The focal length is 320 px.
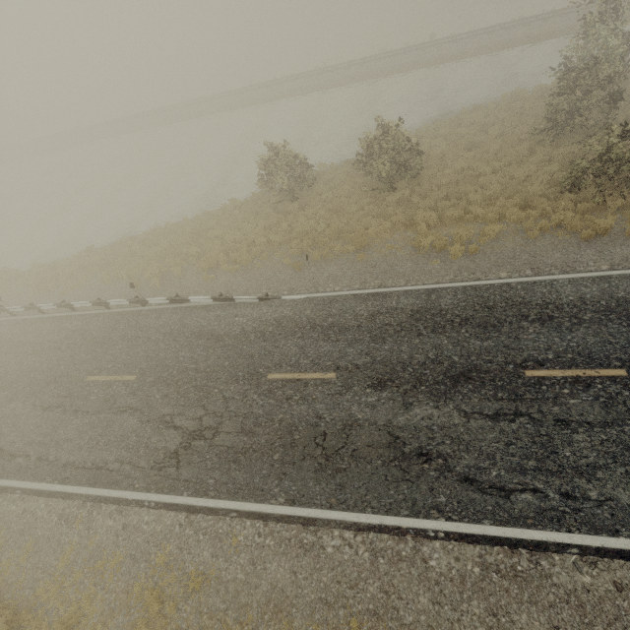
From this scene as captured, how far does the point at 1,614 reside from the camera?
777 cm

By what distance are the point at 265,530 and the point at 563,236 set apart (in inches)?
541

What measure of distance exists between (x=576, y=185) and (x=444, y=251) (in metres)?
6.19

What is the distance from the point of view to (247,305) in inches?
504

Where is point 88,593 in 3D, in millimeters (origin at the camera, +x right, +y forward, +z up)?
(-5540, 7691, -6790)

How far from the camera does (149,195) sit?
24562mm

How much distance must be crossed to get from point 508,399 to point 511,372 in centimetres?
81

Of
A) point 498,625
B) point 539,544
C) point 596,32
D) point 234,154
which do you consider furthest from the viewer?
point 234,154

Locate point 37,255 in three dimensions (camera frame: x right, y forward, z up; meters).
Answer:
(-19.22, 21.84, 4.13)

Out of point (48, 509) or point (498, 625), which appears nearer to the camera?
point (498, 625)

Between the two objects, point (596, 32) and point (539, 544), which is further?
point (596, 32)

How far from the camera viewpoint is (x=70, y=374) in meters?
12.4

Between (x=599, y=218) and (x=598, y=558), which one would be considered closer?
(x=598, y=558)

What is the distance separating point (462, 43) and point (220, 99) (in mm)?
24596

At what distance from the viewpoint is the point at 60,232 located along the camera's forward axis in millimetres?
23859

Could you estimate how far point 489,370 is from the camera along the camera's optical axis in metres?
8.70

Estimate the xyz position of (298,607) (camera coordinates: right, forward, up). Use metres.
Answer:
(-0.34, 6.65, -6.18)

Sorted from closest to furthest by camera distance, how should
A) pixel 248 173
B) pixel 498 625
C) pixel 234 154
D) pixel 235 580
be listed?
1. pixel 498 625
2. pixel 235 580
3. pixel 248 173
4. pixel 234 154

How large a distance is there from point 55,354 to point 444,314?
15645 mm

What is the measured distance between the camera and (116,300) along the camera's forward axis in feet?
45.6

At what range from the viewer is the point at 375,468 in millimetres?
7836
